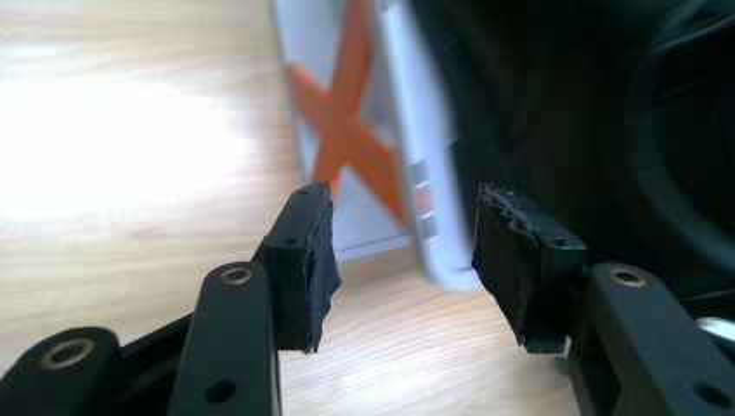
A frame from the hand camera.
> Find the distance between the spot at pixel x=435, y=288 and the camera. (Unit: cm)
38.7
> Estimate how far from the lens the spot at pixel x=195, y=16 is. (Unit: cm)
29.6
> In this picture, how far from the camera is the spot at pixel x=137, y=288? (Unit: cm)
27.5
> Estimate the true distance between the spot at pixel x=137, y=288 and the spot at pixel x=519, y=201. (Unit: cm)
28.0
